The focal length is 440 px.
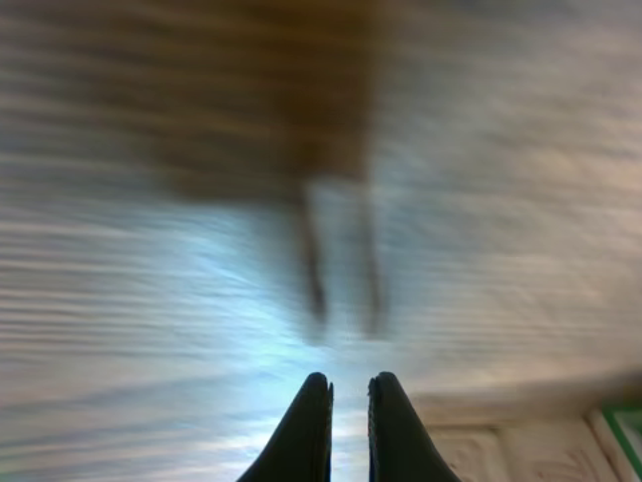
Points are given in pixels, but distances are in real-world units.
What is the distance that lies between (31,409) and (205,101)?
0.321 feet

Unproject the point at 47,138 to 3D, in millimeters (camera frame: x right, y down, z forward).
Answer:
(-42, -16, 69)

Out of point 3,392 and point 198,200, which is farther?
point 3,392

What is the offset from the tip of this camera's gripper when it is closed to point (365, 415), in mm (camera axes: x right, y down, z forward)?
(8, 17, 30)

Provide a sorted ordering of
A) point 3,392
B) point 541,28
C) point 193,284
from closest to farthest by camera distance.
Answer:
point 541,28, point 193,284, point 3,392

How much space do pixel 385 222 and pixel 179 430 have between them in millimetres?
88

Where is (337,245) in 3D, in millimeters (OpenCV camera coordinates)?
(3, 1, 84)

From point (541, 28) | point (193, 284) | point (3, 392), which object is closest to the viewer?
point (541, 28)

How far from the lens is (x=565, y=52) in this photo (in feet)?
0.20

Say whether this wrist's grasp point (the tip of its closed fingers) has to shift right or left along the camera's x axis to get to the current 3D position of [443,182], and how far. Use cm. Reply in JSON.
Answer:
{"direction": "right", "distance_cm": 1.7}

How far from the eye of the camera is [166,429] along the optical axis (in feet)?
0.41

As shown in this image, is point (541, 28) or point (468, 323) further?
point (468, 323)

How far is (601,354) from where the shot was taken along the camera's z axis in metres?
0.11

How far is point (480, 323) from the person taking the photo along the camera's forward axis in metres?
0.10

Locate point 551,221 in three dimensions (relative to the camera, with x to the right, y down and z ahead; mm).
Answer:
(45, -4, 82)

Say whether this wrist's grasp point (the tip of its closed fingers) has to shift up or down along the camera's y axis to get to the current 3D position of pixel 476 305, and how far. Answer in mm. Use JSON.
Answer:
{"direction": "up", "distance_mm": 19}

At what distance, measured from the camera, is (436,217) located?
0.265ft

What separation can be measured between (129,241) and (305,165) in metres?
0.04

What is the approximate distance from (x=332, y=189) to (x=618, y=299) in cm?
7.5

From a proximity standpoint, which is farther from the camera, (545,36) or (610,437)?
(610,437)

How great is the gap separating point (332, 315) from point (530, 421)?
3.25 inches

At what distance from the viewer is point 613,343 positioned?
10.9cm

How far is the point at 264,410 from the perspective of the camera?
0.12m

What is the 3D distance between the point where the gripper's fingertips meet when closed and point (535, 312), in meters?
0.05

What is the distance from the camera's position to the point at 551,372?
0.12 m

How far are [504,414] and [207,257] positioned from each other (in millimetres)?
102

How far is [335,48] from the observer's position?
62mm
